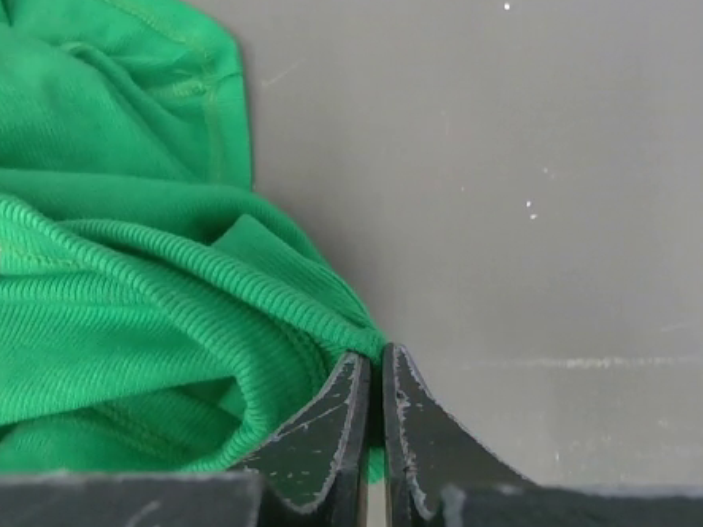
The distance from the camera to pixel (524, 56) comes out to 24.9 centimetres.
The segment joining pixel (97, 208) and pixel (246, 257) has a length of 4.6 centimetres.
As the crow flies, pixel (330, 253) to pixel (46, 186) is 10.6 centimetres.
